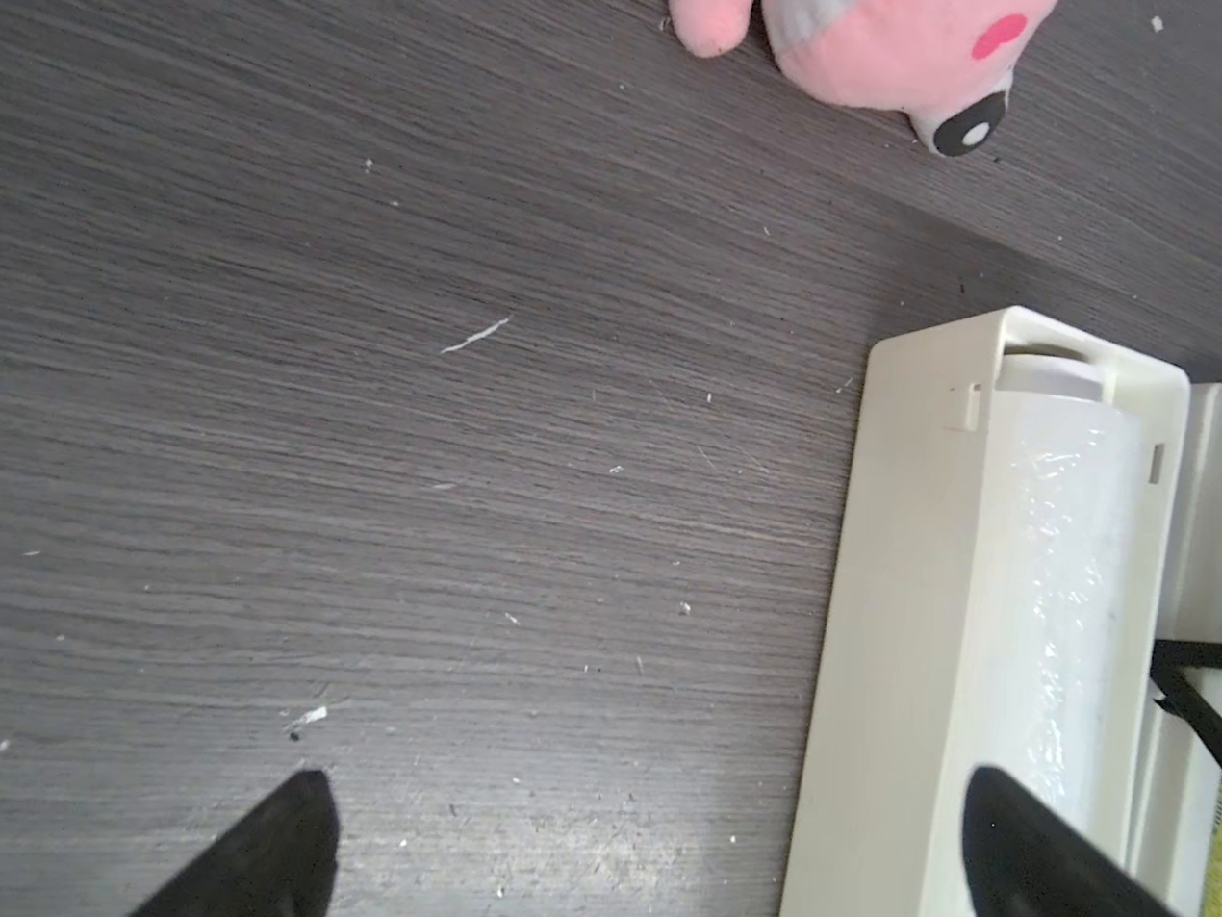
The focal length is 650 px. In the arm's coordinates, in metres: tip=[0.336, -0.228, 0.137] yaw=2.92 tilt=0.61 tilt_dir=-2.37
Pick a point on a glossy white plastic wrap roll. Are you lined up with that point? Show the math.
Glossy white plastic wrap roll: at (1064, 588)
Going straight down, the gripper lands at: (497, 627)
Offset right in the image ≈ 0.174 m
Offset up in the image ≈ 0.010 m
Image right, in the arm's axes = (cos(yaw), sin(yaw)) = (cos(2.92), sin(2.92)) = (-0.976, 0.220)
Image up, in the arm's axes = (-sin(yaw), cos(yaw)) = (-0.220, -0.976)
Move = offset right × image right + offset up × image up = 0.174 × (-0.976, 0.220) + 0.010 × (-0.220, -0.976) = (-0.172, 0.029) m
Target = tip + move = (0.336, -0.228) + (-0.172, 0.029) = (0.164, -0.199) m
Distance to move = √((-0.172)² + 0.029²) = 0.174 m
Lined up (within 0.02 m)? 0.174 ≥ 0.02, so no
